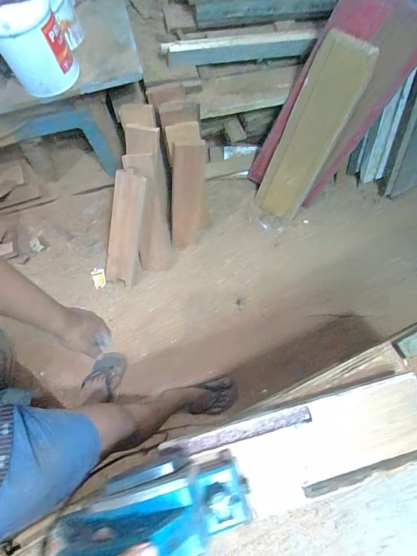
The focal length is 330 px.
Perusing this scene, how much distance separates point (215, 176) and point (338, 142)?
497 mm

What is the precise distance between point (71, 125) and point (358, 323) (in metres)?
1.26

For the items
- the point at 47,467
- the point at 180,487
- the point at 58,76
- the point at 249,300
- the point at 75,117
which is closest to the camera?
the point at 180,487

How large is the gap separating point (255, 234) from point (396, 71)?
0.70m

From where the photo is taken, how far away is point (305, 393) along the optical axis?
0.62m

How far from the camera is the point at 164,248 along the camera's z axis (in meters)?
1.33

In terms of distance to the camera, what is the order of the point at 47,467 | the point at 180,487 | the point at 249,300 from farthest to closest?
the point at 249,300
the point at 47,467
the point at 180,487

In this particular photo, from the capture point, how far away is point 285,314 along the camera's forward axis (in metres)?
1.28

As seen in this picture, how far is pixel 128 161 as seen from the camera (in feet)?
3.71

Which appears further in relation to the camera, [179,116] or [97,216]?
[97,216]

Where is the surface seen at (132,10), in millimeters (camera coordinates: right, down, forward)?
(-278, -980, 1219)

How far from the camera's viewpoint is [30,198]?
1.38m

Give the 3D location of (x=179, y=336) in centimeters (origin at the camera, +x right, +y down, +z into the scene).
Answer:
(-11.0, 22.5, 127.5)

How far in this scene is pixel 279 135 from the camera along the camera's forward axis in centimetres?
126.8

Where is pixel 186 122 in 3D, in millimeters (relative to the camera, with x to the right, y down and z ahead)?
(-71, -501, 1069)

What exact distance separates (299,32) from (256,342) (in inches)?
42.64

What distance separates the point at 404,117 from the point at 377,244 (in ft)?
1.61

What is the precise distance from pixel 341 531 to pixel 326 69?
1197 mm

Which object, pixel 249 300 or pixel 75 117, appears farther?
pixel 249 300

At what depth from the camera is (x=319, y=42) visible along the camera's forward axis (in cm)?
101.9

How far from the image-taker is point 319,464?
0.54m

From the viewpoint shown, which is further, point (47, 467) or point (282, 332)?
point (282, 332)

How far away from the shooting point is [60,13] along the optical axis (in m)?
1.02
